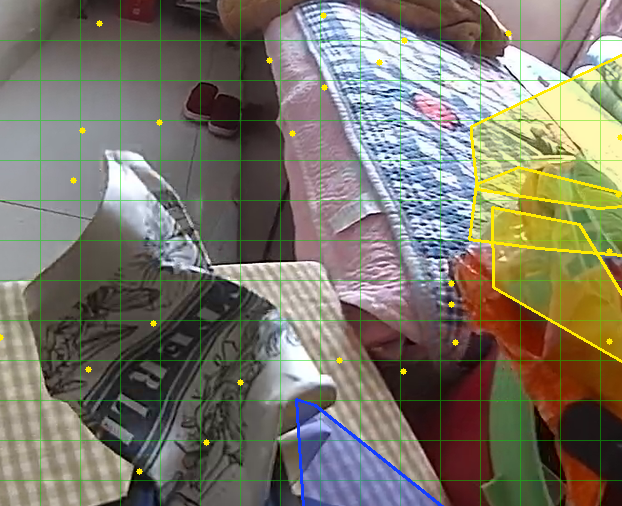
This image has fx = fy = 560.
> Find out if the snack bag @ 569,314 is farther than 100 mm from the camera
Yep
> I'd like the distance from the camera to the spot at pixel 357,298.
It's 431 mm away.
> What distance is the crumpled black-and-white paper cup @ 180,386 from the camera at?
Depth: 102 mm.
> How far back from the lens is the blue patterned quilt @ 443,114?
About 790 mm.
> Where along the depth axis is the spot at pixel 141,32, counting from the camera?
2026 mm, roughly.
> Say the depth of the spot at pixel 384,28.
Approximately 1172 mm.
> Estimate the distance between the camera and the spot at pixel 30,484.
That's 243 mm.
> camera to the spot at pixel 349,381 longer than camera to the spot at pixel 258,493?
Yep
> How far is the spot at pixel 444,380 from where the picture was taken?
The camera is 432 mm from the spot at pixel 444,380.
